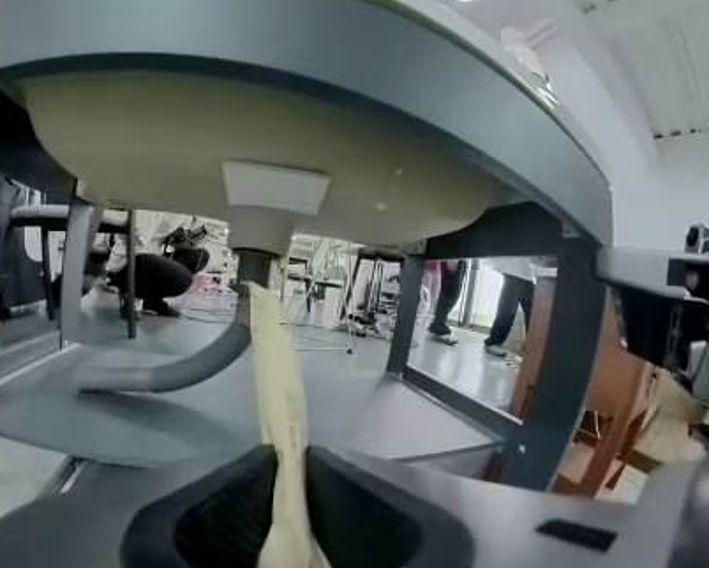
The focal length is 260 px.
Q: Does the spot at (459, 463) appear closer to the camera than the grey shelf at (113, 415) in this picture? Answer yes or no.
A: No
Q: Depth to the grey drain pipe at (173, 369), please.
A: About 223 mm
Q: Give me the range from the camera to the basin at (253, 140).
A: About 162 mm
